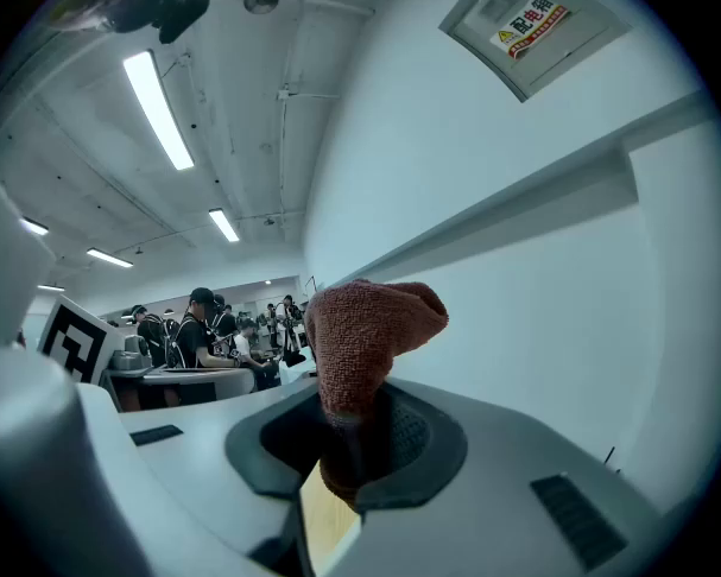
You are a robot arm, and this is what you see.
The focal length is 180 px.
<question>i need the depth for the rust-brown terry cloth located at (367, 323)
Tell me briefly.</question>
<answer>About 7.7 centimetres.</answer>
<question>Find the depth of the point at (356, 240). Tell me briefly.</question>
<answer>It's 149.7 centimetres away.</answer>
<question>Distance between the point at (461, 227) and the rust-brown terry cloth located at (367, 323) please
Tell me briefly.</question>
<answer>Just about 91.5 centimetres.</answer>
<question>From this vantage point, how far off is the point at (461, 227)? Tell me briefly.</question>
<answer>78.7 centimetres or so.</answer>
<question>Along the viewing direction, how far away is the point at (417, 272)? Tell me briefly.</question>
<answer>The depth is 114.3 centimetres.</answer>
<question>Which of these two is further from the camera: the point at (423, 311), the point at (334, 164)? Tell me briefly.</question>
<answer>Farther: the point at (334, 164)</answer>
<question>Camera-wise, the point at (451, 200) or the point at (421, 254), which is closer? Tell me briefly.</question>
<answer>Pretty sure it's the point at (451, 200).</answer>
